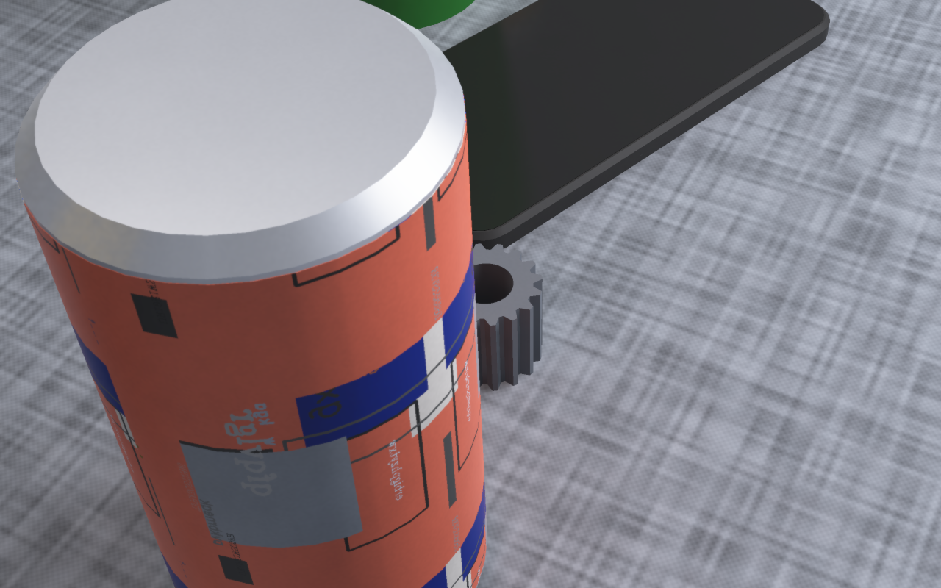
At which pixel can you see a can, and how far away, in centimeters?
[273,287], 16.9 centimeters

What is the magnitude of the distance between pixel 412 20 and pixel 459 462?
0.212m

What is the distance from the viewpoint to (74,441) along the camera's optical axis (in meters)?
0.298

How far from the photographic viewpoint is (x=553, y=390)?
303 mm

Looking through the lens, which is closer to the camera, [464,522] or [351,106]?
[351,106]

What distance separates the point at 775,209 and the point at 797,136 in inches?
1.25

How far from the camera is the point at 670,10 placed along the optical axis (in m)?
0.393

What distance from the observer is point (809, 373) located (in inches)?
11.95

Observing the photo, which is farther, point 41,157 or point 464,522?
point 464,522

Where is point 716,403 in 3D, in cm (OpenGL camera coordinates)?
(5.7, -2.5, -29.8)

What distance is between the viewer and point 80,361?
12.39 inches

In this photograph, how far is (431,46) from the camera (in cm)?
19.6

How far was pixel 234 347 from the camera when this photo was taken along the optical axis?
176 mm

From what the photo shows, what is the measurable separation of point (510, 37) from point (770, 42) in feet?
0.254

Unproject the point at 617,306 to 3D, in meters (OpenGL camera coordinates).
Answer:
(0.037, -0.003, -0.321)

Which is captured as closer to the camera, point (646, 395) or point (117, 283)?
point (117, 283)

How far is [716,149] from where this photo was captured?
1.182 feet

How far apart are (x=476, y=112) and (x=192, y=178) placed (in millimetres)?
196
